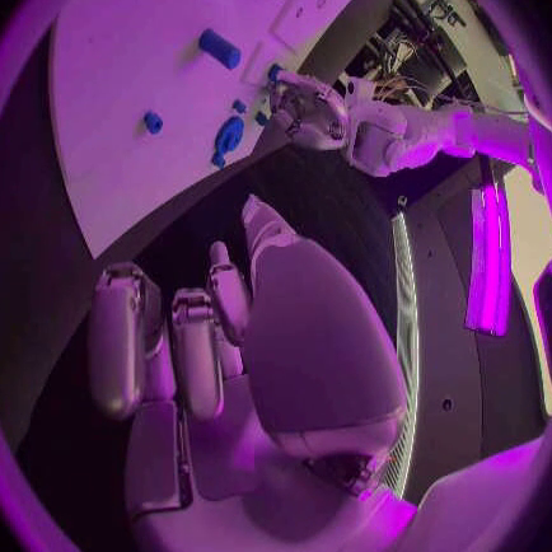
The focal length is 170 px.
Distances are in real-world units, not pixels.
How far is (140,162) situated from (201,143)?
0.104 metres

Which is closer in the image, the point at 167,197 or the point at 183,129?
the point at 183,129

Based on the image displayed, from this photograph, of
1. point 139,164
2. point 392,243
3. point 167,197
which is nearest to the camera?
point 139,164

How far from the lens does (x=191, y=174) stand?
242mm

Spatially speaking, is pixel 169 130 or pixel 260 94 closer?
pixel 169 130

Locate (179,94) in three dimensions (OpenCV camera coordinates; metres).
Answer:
(-0.089, -0.136, 0.110)

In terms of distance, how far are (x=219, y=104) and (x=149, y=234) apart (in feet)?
0.688

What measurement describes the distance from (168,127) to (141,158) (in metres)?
0.038

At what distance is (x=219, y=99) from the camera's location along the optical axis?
0.166 m

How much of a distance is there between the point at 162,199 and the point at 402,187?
3070mm

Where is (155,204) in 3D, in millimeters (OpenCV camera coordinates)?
(-175, -84, 205)

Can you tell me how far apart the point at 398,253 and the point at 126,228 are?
2.493 meters

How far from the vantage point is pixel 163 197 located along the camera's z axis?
8.39 inches

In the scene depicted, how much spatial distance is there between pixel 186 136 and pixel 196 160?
0.062 m

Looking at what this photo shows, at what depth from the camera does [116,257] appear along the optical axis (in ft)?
0.633

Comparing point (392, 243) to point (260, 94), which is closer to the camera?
point (260, 94)

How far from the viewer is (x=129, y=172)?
12.2cm

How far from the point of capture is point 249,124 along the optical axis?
0.284 metres

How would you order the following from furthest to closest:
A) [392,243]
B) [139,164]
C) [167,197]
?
[392,243] > [167,197] > [139,164]

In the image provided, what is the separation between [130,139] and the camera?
0.316ft

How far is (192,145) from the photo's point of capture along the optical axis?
19.1 cm

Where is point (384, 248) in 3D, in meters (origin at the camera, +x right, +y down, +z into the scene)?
(1.251, -0.246, 1.737)

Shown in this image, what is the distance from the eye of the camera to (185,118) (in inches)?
5.59
